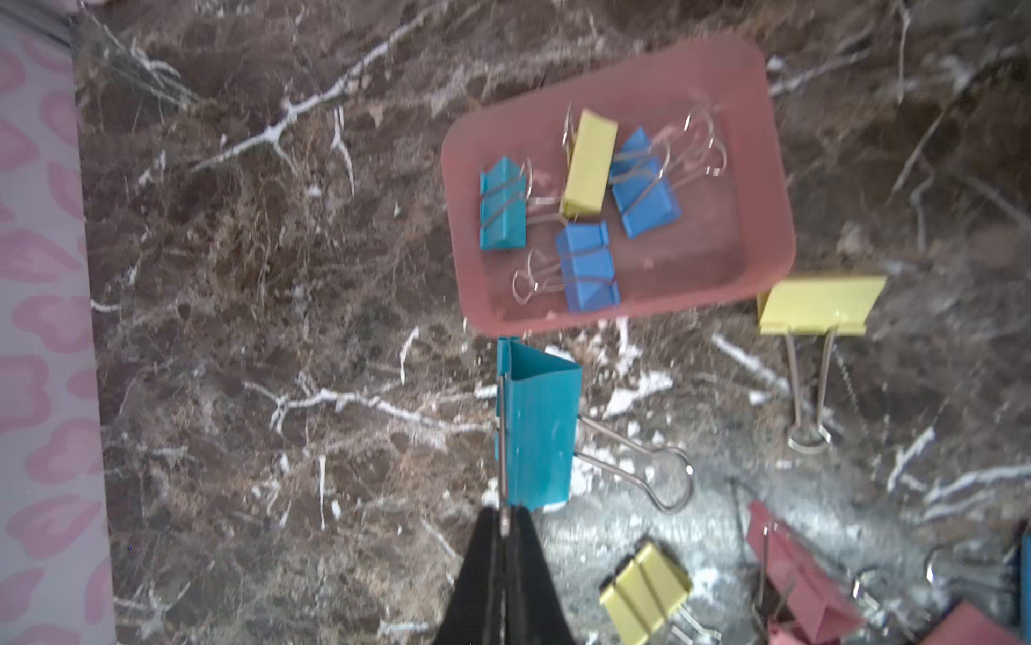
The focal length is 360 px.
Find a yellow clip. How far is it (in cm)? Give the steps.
Pixel: (596, 133)
Opposite edges: (569, 161), (609, 170)
Size in the image = sqrt((609 - 569)**2 + (170 - 161)**2) = 41 px
Actual size ~ 2.4 cm
Distance = focal length * actual size / size in the image = 360 * 2.4 / 41 = 21.1 cm
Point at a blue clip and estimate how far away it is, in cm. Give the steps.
Pixel: (646, 200)
Opposite edges: (629, 137), (658, 225)
Size in the image = sqrt((658 - 629)**2 + (225 - 137)**2) = 93 px
Actual size ~ 5.4 cm
Distance = focal length * actual size / size in the image = 360 * 5.4 / 93 = 20.9 cm
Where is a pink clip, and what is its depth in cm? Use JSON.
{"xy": [828, 619], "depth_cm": 16.6}
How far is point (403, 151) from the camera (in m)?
0.28
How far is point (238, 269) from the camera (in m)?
0.33
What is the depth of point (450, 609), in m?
0.06
